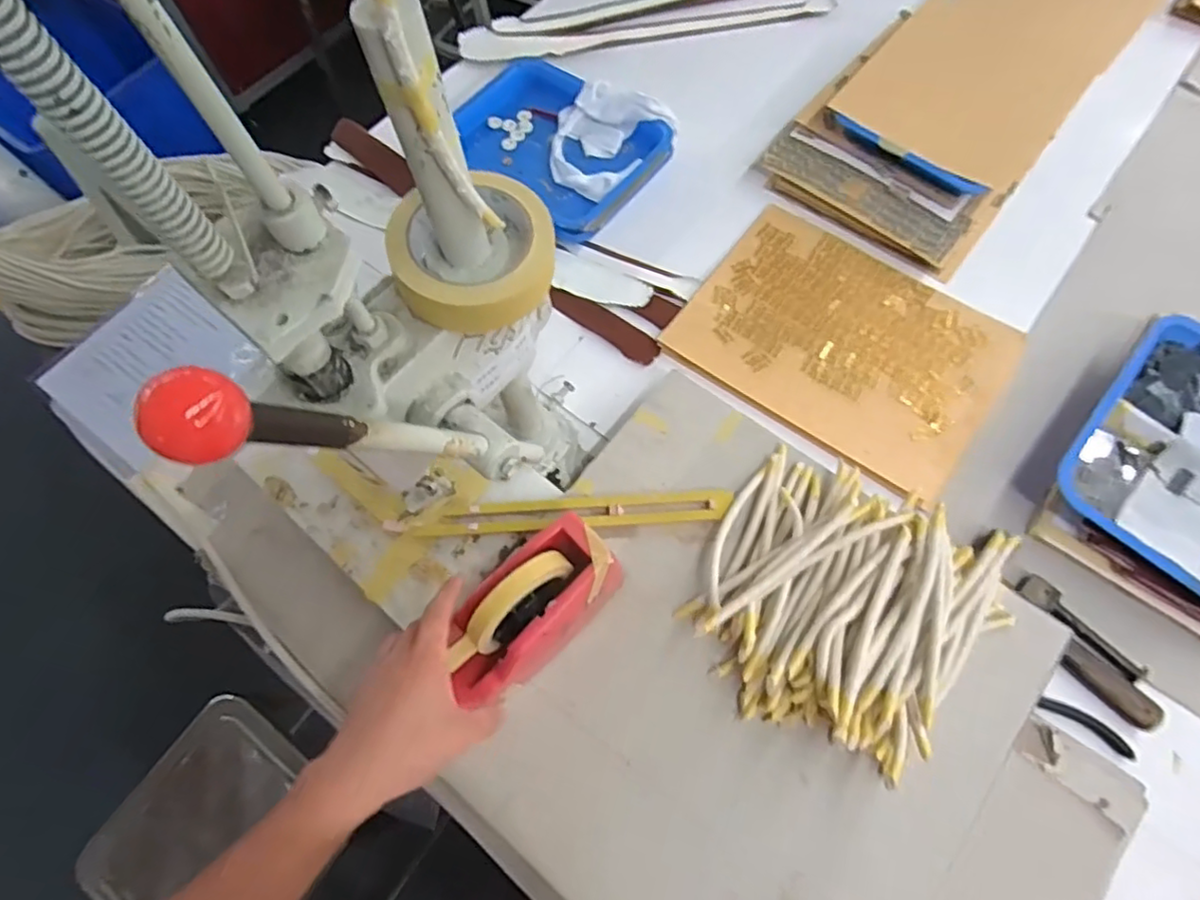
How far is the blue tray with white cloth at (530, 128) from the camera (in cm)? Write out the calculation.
Opposite edges: (492, 79), (634, 196)
Actual size ≈ 25.3 cm
Size in the image = √((634 − 492)² + (196 − 79)²) = 184 px
Focal length ≈ 640 px
Depth = focal length × actual size ÷ size in the image = 640 × 25.3 ÷ 184 = 88.0 cm
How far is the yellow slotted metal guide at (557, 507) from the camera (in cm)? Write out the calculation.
Opposite edges: (386, 526), (727, 507)
Actual size ≈ 33.8 cm
Size in the image = √((727 − 386)² + (526 − 507)²) = 342 px
Depth = focal length × actual size ÷ size in the image = 640 × 33.8 ÷ 342 = 63.3 cm
